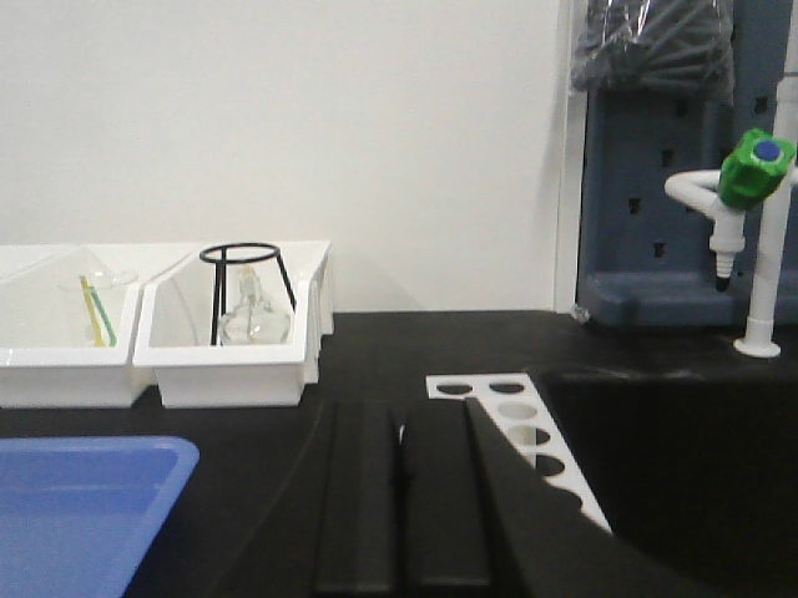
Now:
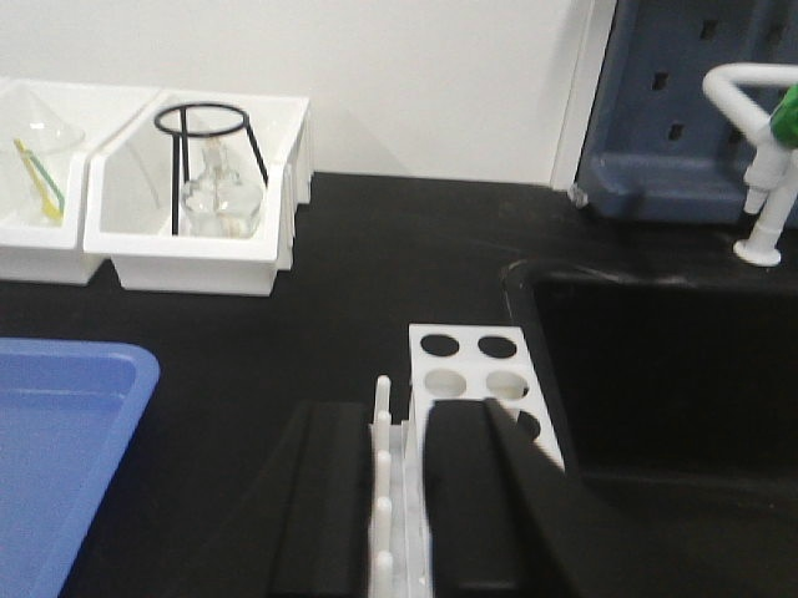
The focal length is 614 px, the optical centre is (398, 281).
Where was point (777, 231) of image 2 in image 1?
[768, 322]
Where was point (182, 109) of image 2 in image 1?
[223, 248]
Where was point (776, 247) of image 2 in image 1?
[773, 341]
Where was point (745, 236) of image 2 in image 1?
[741, 334]
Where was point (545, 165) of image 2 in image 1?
[546, 292]
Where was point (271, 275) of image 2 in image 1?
[299, 386]
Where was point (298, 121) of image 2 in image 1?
[321, 256]
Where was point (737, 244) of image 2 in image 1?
[736, 342]
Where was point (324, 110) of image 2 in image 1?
[344, 256]
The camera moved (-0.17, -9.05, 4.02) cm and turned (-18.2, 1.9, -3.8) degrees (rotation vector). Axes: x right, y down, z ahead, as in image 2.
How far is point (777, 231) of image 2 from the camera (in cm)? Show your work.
In image 1: (768, 322)
Lens distortion: small
With the camera's turn undone = (768, 322) rotated by (18.2, -1.9, 3.8) degrees = (752, 149)
Disparity in y = 149 - 231 = -82 px
Pixels from centre = 149 - 281 = -132 px
Depth = (focal length · move down - pixels from centre · move ahead) / disparity = (614 · (-9.05) - (-132) · 4.02) / (-82) = (-5556.7 - (-530.64)) / (-82) = -5026.06 / (-82) = 61.3 cm
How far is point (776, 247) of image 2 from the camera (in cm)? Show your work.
In image 1: (773, 341)
Lens distortion: small
With the camera's turn undone = (773, 341) rotated by (18.2, -1.9, 3.8) degrees = (752, 169)
Disparity in y = 169 - 247 = -78 px
Pixels from centre = 169 - 281 = -112 px
Depth = (focal length · move down - pixels from centre · move ahead) / disparity = (614 · (-9.05) - (-112) · 4.02) / (-78) = (-5556.7 - (-450.24)) / (-78) = -5106.46 / (-78) = 65.5 cm
